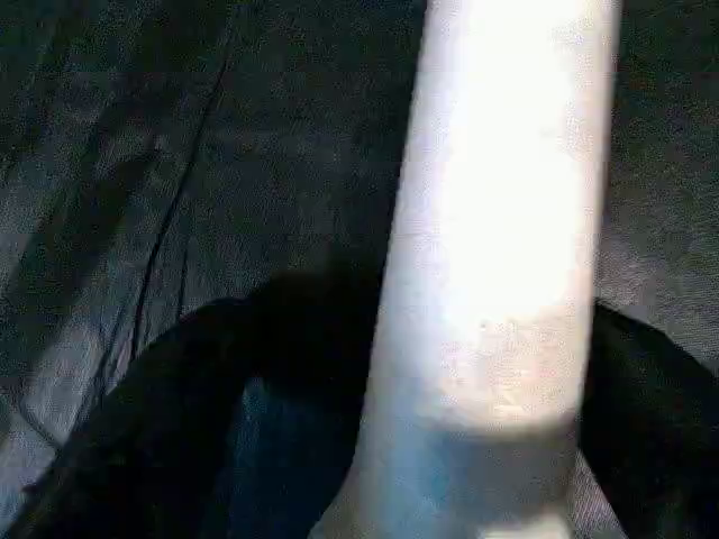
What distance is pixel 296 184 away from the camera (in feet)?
0.407

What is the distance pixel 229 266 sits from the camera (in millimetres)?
125

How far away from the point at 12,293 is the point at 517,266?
14.4cm

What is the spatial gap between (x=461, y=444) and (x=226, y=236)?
8.7 centimetres

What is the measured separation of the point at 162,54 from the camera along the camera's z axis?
13.2 centimetres

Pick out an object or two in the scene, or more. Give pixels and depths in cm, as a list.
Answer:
- leg (494, 224): 7.3 cm

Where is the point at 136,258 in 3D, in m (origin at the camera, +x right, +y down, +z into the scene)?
(-0.066, -0.005, 0.129)

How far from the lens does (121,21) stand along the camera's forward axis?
0.134 metres

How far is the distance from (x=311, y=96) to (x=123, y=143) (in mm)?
59

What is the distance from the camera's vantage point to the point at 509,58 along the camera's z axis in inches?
2.97

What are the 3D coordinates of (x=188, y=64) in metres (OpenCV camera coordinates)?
(-0.052, -0.064, 0.131)

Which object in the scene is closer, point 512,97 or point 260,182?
point 512,97

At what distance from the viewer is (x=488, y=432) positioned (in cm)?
6.9

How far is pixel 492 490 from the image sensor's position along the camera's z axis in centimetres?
6.9

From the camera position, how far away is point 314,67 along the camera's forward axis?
125 mm

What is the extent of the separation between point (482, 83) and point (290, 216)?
0.065 meters

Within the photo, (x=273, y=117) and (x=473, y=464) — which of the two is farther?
(x=273, y=117)
